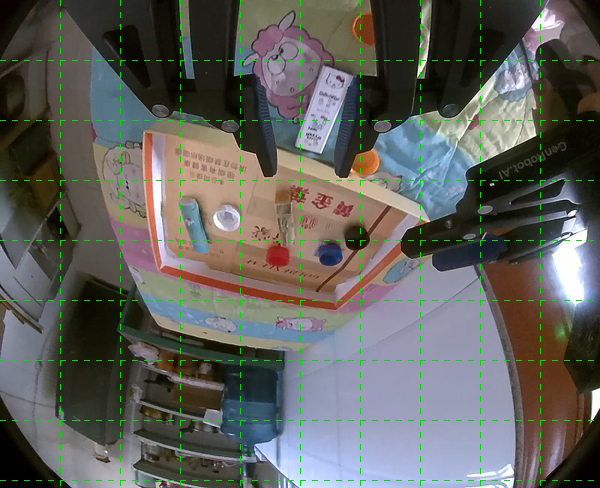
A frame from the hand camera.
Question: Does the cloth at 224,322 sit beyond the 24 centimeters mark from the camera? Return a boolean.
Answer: True

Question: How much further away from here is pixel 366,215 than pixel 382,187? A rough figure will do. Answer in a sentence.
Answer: That's about 3 centimeters.

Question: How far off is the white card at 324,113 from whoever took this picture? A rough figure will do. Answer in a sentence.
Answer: It's roughly 17 centimeters from the lens.

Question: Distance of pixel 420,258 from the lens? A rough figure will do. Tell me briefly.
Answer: 33 centimeters, roughly.

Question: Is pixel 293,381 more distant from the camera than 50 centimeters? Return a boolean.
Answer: True

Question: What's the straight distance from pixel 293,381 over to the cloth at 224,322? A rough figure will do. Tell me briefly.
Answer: Roughly 48 centimeters in a straight line.

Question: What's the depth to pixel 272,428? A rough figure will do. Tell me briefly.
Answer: Roughly 74 centimeters from the viewpoint.

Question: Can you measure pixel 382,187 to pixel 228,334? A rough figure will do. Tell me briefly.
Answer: Approximately 58 centimeters.

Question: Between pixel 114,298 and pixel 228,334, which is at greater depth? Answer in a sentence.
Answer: Pixel 114,298, it's more distant.

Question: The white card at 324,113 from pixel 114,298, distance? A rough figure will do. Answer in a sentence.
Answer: I get 223 centimeters.

